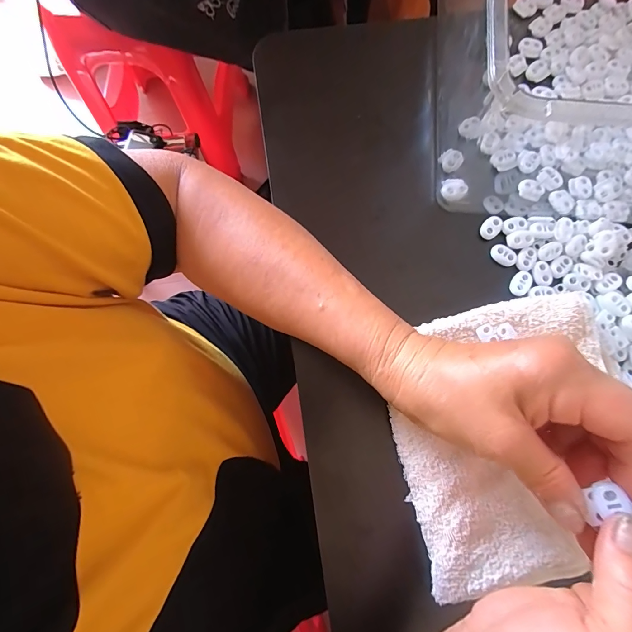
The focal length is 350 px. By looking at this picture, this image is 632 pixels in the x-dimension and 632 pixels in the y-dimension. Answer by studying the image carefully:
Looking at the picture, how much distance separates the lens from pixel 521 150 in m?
0.322

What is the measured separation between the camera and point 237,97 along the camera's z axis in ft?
3.496

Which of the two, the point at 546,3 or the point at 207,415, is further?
the point at 546,3

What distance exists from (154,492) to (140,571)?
0.126 feet

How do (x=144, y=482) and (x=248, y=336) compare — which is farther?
(x=248, y=336)

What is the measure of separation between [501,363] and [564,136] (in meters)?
0.275

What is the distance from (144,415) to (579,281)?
354mm

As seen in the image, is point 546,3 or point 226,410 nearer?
point 226,410

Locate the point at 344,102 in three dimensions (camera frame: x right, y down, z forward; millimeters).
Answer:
(29, -216, 352)

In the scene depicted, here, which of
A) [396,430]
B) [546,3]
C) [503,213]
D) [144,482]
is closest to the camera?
[144,482]

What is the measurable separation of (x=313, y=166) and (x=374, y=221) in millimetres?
79

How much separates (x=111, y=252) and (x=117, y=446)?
118 mm

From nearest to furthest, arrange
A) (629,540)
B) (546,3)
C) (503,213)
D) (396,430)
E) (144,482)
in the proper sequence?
(629,540) < (144,482) < (396,430) < (503,213) < (546,3)

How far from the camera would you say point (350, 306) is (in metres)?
0.220

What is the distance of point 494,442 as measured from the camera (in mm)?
166

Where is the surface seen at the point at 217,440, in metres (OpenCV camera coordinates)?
(-0.081, 0.102, 0.283)

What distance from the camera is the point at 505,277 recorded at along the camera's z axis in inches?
11.89

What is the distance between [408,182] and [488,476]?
256 millimetres

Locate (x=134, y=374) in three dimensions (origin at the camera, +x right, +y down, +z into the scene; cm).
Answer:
(-11.1, 3.6, 21.2)

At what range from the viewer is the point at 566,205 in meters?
0.310

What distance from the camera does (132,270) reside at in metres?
0.244

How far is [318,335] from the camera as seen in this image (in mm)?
228

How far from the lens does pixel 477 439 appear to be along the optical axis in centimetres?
17.2
